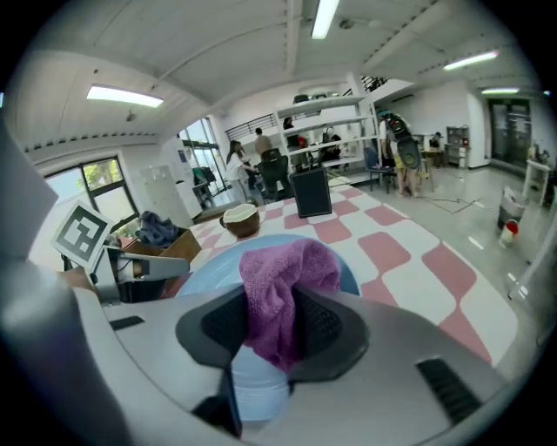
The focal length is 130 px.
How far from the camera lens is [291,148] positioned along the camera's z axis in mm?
2563

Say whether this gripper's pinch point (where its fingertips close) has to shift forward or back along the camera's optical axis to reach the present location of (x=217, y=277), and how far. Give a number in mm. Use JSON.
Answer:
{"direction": "forward", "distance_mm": 97}

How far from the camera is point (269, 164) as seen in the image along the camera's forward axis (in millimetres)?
1878

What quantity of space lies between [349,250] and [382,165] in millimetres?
2875

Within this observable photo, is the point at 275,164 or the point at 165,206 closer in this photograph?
the point at 275,164

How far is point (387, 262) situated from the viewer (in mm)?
150

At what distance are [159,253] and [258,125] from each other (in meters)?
5.93

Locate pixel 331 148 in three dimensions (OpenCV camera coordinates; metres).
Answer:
(1.285, -1.666, 2.732)

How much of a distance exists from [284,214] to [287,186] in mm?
1919

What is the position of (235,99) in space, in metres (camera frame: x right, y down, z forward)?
(-0.917, -2.718, 2.302)

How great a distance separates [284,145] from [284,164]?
50.2cm

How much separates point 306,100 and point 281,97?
2.86m

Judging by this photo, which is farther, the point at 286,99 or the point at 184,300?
the point at 286,99

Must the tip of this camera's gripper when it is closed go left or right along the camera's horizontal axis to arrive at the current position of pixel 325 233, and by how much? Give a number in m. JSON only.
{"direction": "right", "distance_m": 0.108}

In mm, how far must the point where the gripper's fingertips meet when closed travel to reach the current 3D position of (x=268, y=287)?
25

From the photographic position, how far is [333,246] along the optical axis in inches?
8.72

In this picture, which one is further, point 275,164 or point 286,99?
point 286,99

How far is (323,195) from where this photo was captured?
0.31m

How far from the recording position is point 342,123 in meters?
2.16

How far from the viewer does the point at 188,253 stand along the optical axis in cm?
31.1

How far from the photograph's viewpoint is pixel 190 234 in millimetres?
332

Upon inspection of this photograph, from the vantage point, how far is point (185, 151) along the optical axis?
12.307ft

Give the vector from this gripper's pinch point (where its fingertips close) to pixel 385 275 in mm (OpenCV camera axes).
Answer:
(150, 20, 29)

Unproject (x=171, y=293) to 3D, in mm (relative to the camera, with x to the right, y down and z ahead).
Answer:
(-220, 157, 215)

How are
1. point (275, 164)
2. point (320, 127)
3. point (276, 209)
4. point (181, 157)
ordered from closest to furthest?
point (276, 209)
point (275, 164)
point (320, 127)
point (181, 157)

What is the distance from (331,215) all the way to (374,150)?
3.11m

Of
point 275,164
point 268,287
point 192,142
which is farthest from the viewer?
point 192,142
